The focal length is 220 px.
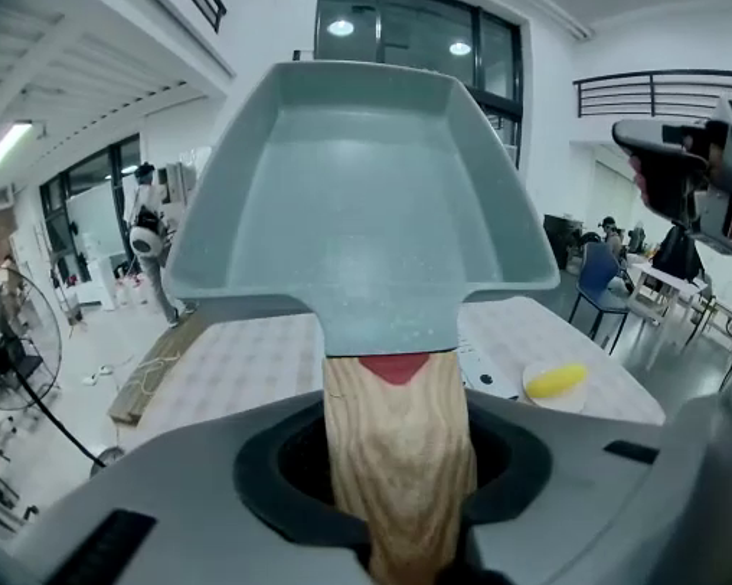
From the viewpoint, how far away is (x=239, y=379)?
0.48 meters

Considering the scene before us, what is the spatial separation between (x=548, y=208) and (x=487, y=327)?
4.78m

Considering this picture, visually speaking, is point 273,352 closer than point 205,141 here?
Yes

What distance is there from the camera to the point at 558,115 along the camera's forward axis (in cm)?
258.3

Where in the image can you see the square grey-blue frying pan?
(358, 195)

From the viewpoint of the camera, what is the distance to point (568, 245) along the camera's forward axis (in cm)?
274.9

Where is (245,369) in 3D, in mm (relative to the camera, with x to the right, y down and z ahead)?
(-305, 195, 510)

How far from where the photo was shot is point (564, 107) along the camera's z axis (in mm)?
2486

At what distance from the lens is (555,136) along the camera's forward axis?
9.109 ft

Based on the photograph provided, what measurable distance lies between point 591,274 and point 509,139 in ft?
11.77

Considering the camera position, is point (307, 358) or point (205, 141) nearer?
point (307, 358)

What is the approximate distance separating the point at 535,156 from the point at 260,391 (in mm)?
5050

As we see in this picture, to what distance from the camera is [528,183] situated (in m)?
3.16

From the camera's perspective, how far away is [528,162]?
118.17 inches

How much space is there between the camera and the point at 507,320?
0.60 metres

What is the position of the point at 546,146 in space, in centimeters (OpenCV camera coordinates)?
(347.0, -285.7, 285.9)

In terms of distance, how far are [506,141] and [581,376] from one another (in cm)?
480.3
